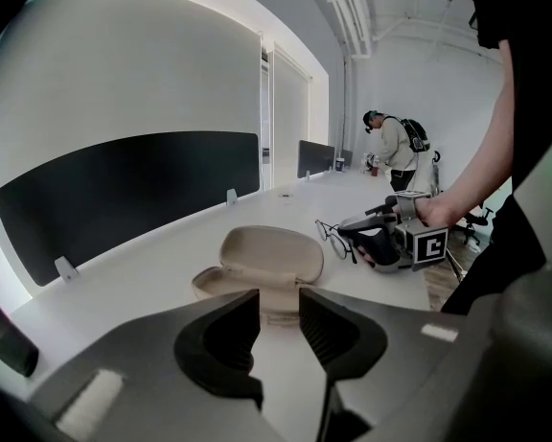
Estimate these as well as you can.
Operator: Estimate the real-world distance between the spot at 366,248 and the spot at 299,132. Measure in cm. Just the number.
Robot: 136.6
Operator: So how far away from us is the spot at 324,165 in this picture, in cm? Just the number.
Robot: 120.8
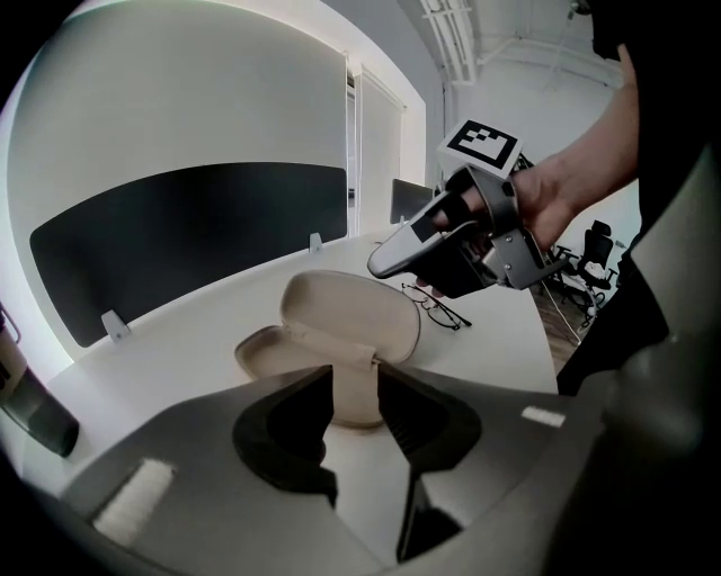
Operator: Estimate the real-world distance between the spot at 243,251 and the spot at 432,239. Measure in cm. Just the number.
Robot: 39.5
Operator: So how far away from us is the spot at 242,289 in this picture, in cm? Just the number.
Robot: 32.2
